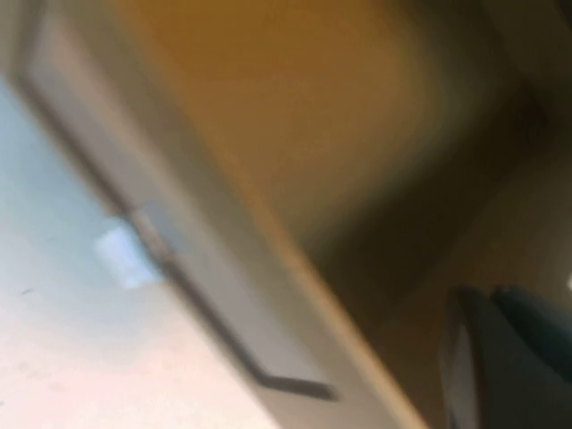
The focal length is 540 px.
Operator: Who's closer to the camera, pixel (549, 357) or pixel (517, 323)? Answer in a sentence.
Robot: Of the two, pixel (549, 357) and pixel (517, 323), the one nearest the camera is pixel (549, 357).
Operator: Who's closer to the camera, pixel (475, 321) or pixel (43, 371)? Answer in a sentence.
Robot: Of the two, pixel (475, 321) and pixel (43, 371), the one nearest the camera is pixel (475, 321).
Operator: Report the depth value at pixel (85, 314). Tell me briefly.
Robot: The depth at pixel (85, 314) is 36.1 cm.
